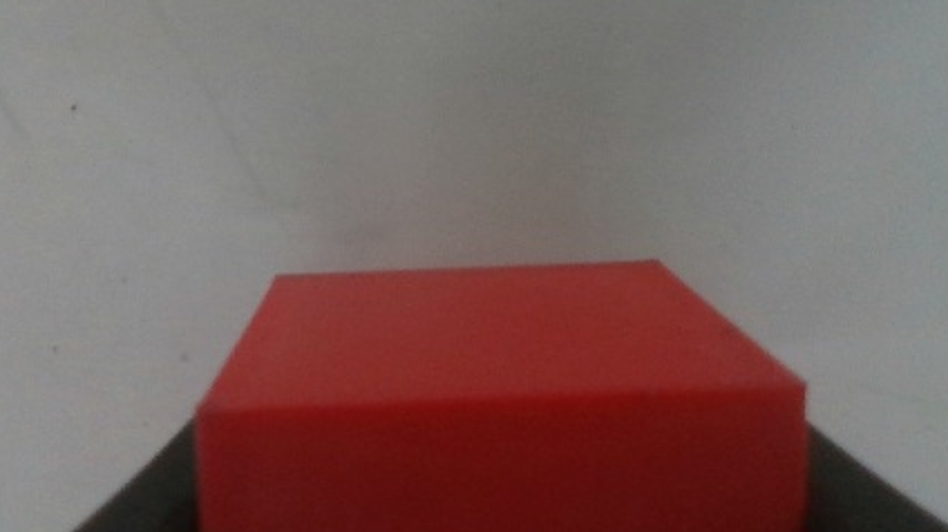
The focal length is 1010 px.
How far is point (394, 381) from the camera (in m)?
0.103
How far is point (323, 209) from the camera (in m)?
0.152
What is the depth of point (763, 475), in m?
0.094
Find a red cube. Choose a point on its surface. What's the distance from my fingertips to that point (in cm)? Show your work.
Where the fingertips would meet: at (496, 453), depth ~ 11.9 cm
Red cube: at (499, 430), depth ~ 9.6 cm
Forward = object depth - fingertip depth = 9.6 - 11.9 = -2.3 cm
Right of the fingertips ~ 0.0 cm
Down from the fingertips ~ -0.8 cm
Total distance = sqrt(forward**2 + right**2 + down**2) = sqrt((-2.3)**2 + 0.0**2 + (-0.8)**2) = 2.4 cm
